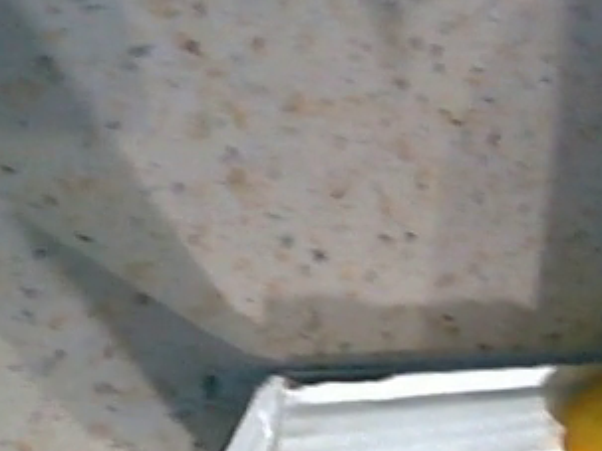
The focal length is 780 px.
Point [114, 66] appears at a camera distance of 5 in.
In camera coordinates, point [203, 396] has a depth of 5 in.
The depth at point [390, 293] is 6 in.
Looking at point [505, 118] and point [219, 382], what sits nearer the lens is point [219, 382].
In the depth comparison of point [136, 126] and point [511, 444], the closer one is point [136, 126].
Measured point to point, point [511, 444] and point [203, 396] are 3 in apart.
Between point [219, 382] and point [114, 66], the distance is 2 in.
The direct distance between point [390, 293] and point [136, 126] works out to 2 in.
